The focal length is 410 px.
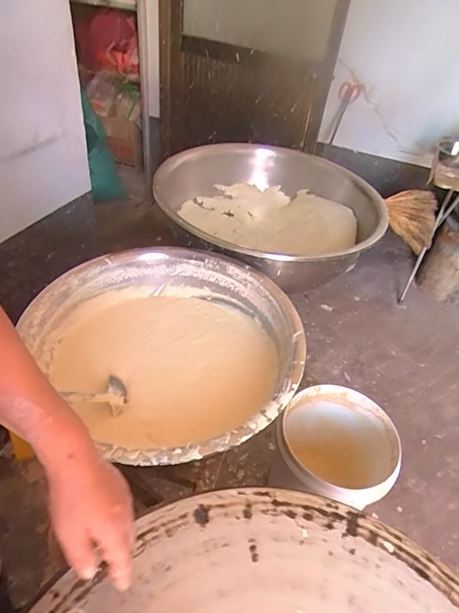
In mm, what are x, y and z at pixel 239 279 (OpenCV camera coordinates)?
(24, -66, 1001)

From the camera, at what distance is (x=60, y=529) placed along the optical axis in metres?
0.362

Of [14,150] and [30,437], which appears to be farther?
[14,150]

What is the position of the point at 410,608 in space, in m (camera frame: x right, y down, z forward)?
(0.209, 0.348, 0.469)

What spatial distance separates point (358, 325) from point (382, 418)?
85.2 centimetres

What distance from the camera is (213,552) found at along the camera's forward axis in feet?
1.613

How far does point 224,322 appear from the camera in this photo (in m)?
1.015

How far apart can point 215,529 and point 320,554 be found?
5.22 inches

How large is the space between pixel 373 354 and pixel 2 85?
1630 mm

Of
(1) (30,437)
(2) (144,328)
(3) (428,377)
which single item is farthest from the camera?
(3) (428,377)

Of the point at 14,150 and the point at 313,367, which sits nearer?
the point at 14,150

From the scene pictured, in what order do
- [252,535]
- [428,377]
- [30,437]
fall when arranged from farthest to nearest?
[428,377] > [252,535] > [30,437]

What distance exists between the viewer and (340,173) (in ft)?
4.516

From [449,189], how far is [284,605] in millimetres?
1745

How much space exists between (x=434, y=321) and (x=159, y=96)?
1917 millimetres

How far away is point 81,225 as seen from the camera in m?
1.615

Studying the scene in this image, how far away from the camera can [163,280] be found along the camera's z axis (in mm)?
1050

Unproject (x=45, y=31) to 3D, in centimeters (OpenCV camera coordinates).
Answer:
(-51.6, -77.0, 114.3)

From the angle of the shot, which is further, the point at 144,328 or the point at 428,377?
the point at 428,377

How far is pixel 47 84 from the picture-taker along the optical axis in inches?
47.96

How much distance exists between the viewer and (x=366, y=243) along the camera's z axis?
1.045m

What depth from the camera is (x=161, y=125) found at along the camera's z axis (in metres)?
2.415

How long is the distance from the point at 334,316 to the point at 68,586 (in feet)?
5.624
